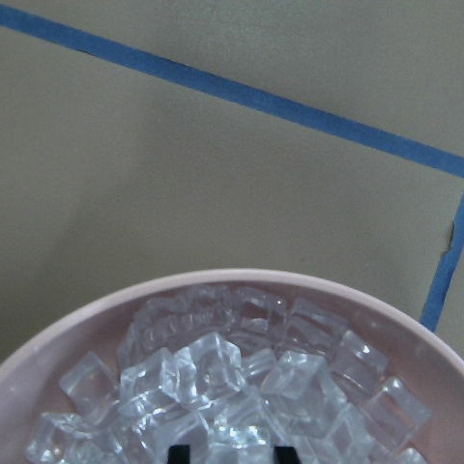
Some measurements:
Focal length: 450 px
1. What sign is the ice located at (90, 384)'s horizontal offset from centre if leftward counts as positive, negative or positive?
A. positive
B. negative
A
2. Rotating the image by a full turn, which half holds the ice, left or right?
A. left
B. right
A
